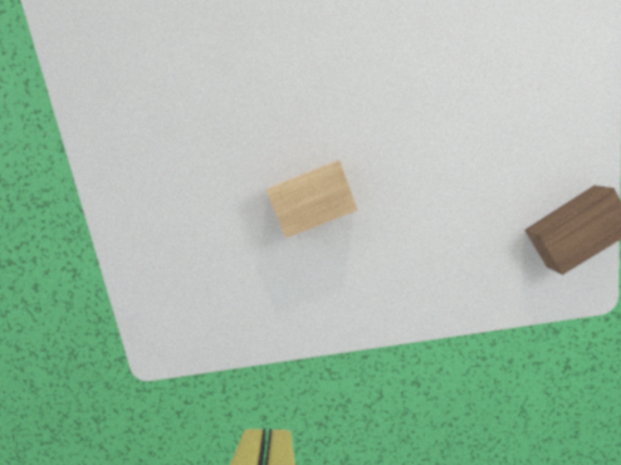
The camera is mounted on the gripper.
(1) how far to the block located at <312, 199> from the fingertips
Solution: The block located at <312, 199> sits 222 mm from the gripper's fingertips.
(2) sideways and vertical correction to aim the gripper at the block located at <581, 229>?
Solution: In the wrist camera view, aligning the jaws with the block located at <581, 229> takes a move of 221 mm right and 39 mm up.
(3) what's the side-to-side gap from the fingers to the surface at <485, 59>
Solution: Taken left-right from the claw, the surface at <485, 59> is located 146 mm right.
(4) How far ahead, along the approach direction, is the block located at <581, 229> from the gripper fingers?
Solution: The axial distance from the jaws to the block located at <581, 229> is 214 mm.
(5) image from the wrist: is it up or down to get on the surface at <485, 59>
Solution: Judging by the wrist camera, the tool tip reaches alignment with the surface at <485, 59> by moving up.
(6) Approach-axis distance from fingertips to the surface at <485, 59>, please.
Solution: Projected onto the approach axis, the distance from the fingertips to the surface at <485, 59> comes to 237 mm.
